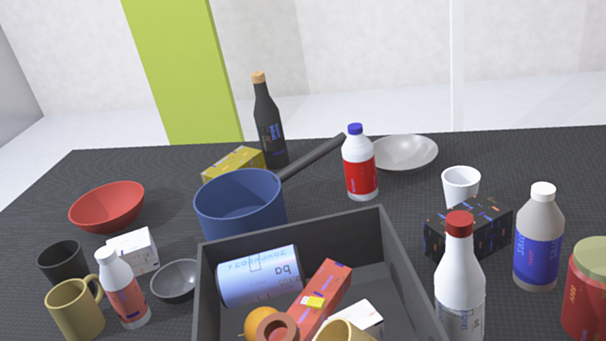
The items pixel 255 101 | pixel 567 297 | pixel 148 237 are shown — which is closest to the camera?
pixel 567 297

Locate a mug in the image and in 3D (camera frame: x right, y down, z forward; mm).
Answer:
(78,312), at (-354, 225, 785)

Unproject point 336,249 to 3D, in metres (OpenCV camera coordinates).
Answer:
(0.056, 0.132, 0.825)

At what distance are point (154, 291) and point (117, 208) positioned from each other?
357 mm

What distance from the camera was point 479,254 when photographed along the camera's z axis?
810mm

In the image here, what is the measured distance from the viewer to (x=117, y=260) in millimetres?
771

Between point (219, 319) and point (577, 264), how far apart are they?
20.51 inches

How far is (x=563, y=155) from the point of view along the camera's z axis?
3.399 ft

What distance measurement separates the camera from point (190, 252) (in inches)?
38.13

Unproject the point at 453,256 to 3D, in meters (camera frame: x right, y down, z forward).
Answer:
(0.175, 0.100, 0.578)

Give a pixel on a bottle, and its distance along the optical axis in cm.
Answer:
[122,289], 77.6 cm

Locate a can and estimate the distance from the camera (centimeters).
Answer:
[260, 277], 69.5 centimeters

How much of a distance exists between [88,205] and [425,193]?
0.737 meters

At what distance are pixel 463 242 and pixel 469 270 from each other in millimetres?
41

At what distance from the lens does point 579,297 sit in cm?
62.6

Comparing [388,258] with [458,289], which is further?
[388,258]

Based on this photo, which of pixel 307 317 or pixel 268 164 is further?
pixel 268 164

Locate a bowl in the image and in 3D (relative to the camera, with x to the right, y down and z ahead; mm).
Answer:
[108,208], at (-444, 86, 1133)

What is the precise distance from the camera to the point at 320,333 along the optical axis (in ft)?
2.003

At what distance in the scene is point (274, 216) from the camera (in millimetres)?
917

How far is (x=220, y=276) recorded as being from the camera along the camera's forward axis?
70.1 cm
